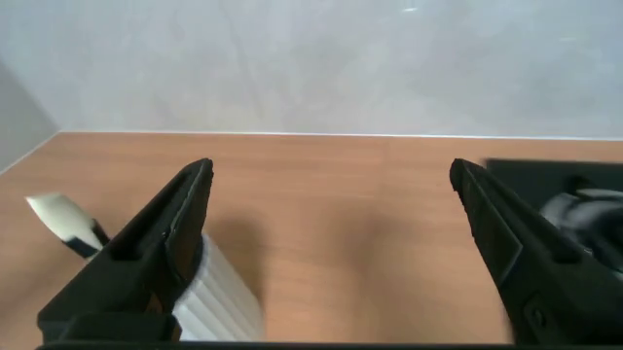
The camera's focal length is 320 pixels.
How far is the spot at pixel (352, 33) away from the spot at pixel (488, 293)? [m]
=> 0.503 m
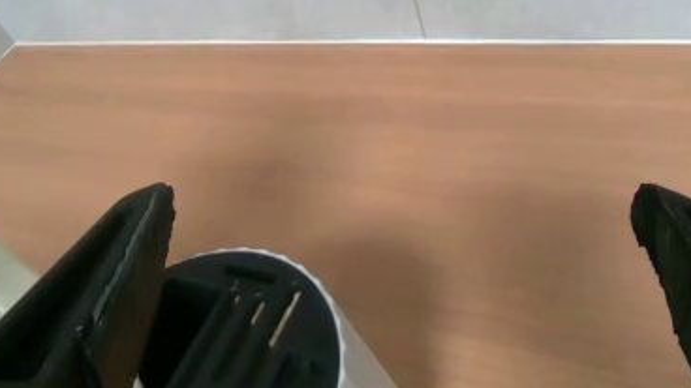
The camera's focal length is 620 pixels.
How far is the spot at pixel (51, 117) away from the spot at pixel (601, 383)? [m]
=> 0.804 m
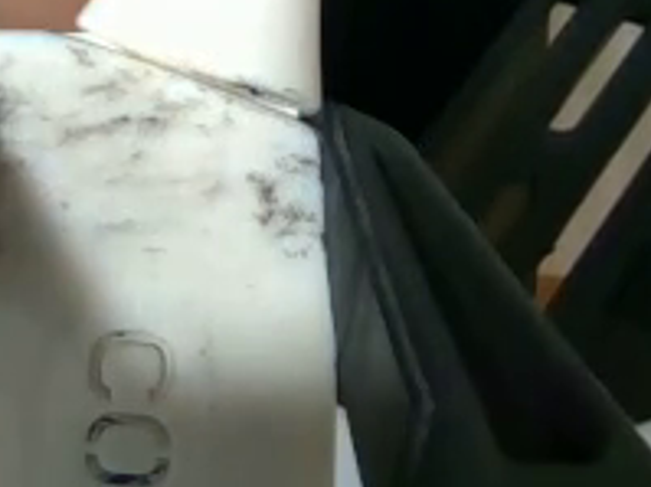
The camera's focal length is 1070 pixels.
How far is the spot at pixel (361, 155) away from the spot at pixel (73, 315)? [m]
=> 0.034 m
